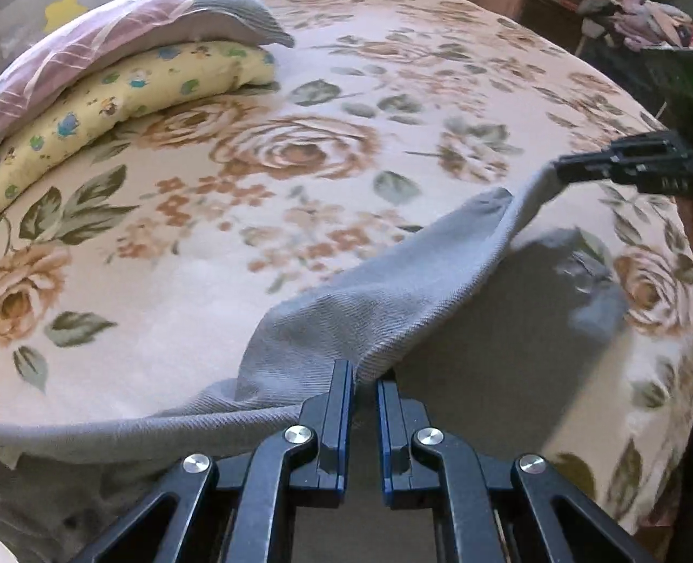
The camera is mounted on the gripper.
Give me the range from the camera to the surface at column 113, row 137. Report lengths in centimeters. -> 34.6
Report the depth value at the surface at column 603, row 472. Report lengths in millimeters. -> 164
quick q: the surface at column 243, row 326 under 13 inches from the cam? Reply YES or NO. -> YES
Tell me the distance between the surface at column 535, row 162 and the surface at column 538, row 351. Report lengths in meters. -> 0.275
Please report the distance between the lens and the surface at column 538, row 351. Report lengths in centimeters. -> 20.4
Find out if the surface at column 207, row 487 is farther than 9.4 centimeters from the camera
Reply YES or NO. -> NO
